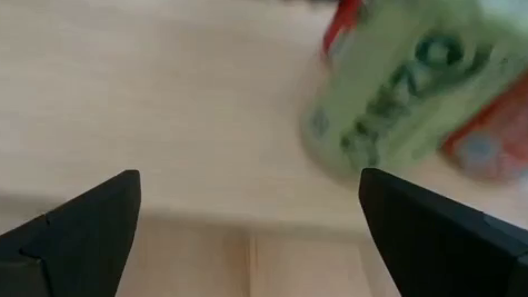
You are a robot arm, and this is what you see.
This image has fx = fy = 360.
What's the left-right separation from the fingertips to the orange-red can at 518,118?

5.8 inches right

What distance separates the orange-red can at 518,118 from the camera?

about 7.4 inches

how far left right up down to get on the blurred green can at 401,73

2.4 inches right, then 0.9 inches up

